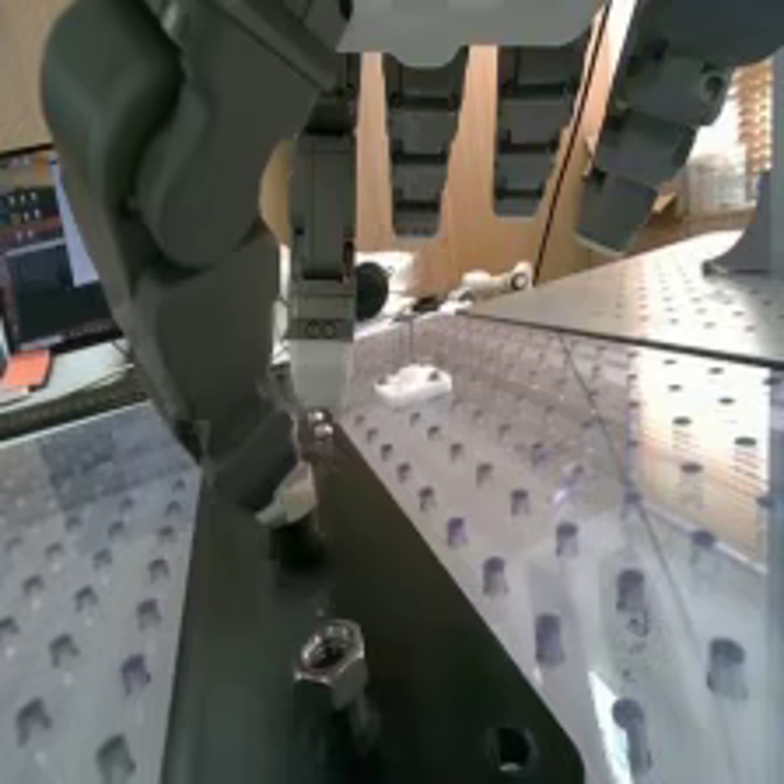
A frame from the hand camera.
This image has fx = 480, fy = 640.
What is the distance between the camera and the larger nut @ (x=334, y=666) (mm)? 83mm
